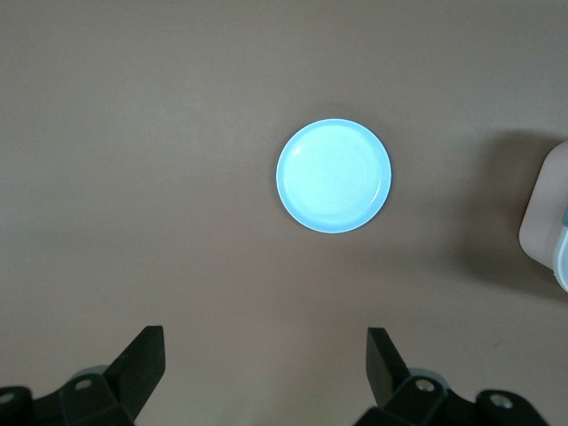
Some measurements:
Please compute the straight-line distance between pixel column 72, row 163 and pixel column 438, row 372. Give it in metres. Return JSON. -> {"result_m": 0.768}
What is the depth value of pixel column 438, row 372? Give it in metres. Return JSON. -> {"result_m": 0.618}
quick q: pixel column 553, row 178 under 0.2m from the cam? Return JSON. -> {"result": false}
Depth of pixel column 408, row 195 from the viewer? Give it in metres. Return JSON. -> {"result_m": 0.573}
Let me know the depth of pixel column 516, row 375. Give it in metres. Return JSON. -> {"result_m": 0.604}
Verify: pixel column 72, row 163 has smaller depth from the camera than pixel column 345, row 15. Return JSON. -> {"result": false}
